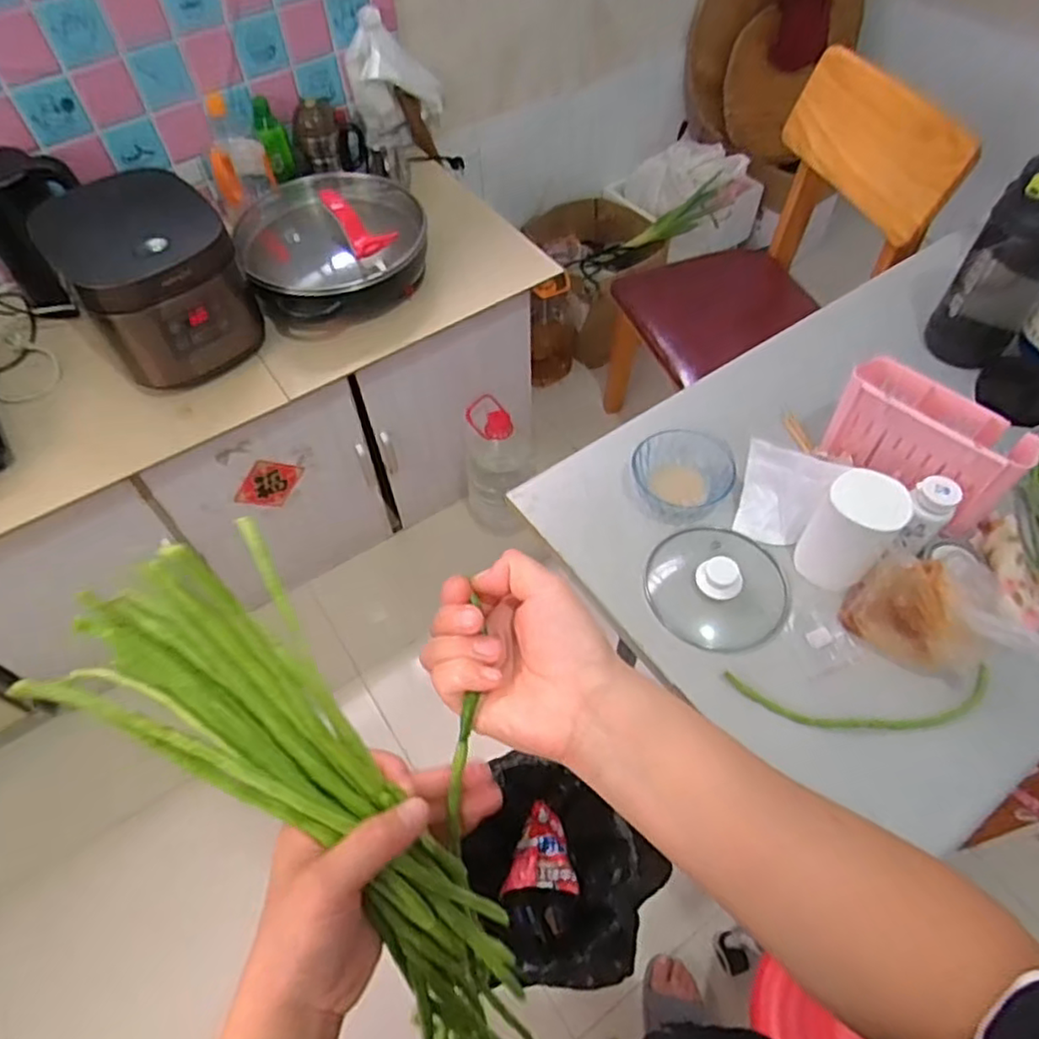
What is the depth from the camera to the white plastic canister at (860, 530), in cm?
74.6
